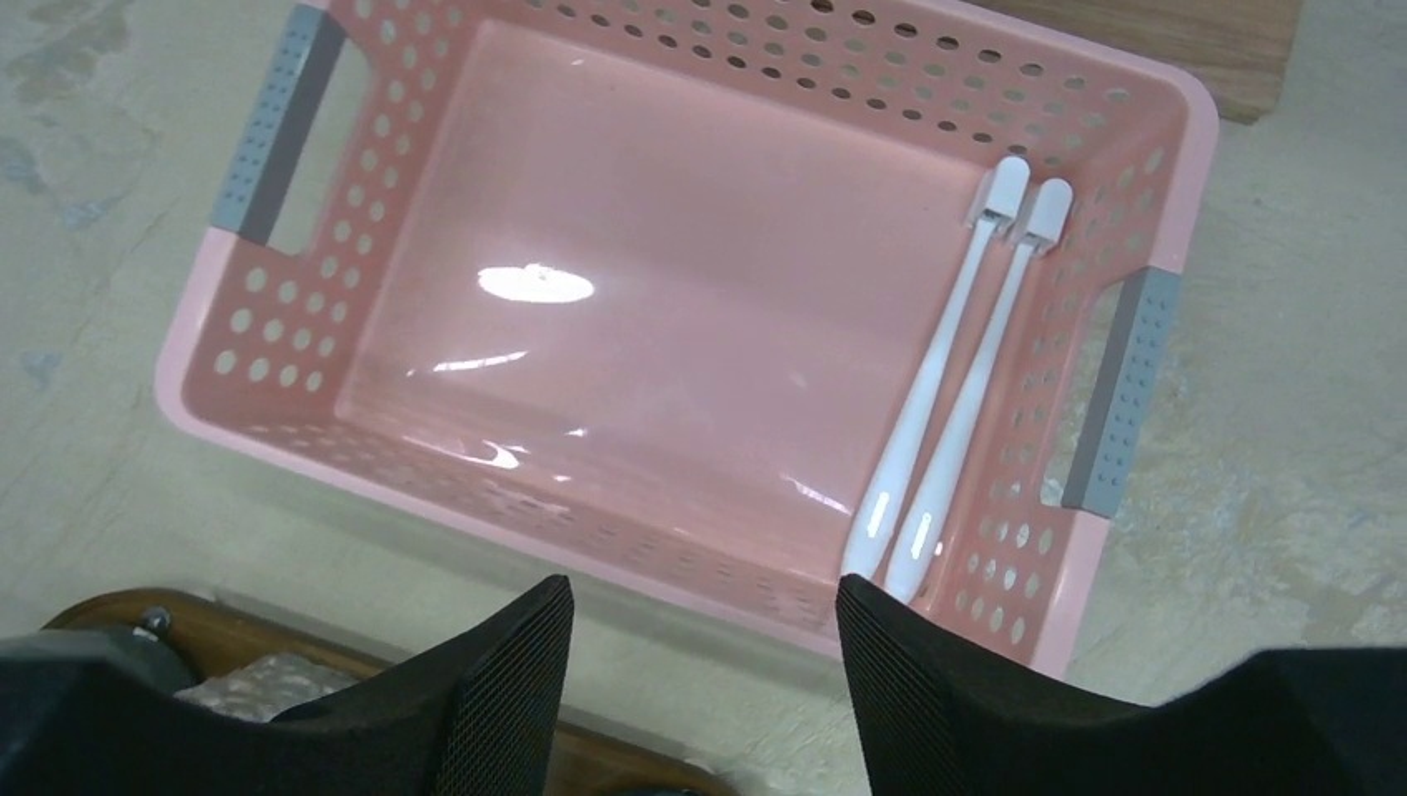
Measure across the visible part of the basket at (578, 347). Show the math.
Physical size ≈ 29.8 cm
Opposite edges: (246, 130), (1147, 406)
Apparent size = √((1147 − 246)² + (406 − 130)²) = 942 px
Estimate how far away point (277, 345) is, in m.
0.261
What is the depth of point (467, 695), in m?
0.081
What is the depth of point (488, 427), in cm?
30.5
